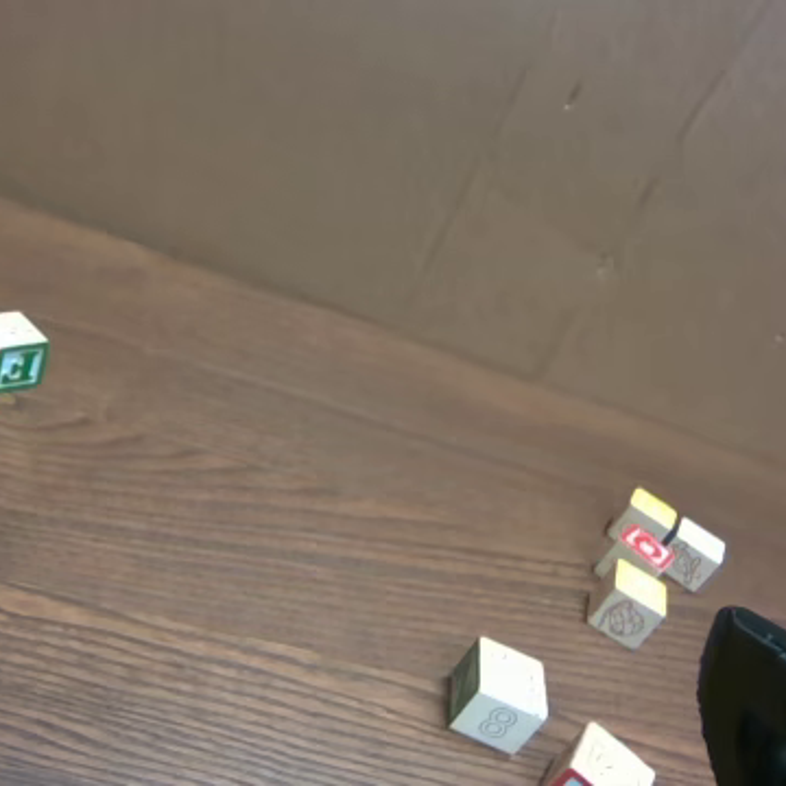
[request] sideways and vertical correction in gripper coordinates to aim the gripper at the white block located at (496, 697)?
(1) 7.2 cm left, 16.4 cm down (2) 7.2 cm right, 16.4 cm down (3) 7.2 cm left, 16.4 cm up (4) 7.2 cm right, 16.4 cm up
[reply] (2) 7.2 cm right, 16.4 cm down
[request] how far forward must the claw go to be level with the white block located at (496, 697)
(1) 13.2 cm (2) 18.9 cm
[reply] (1) 13.2 cm
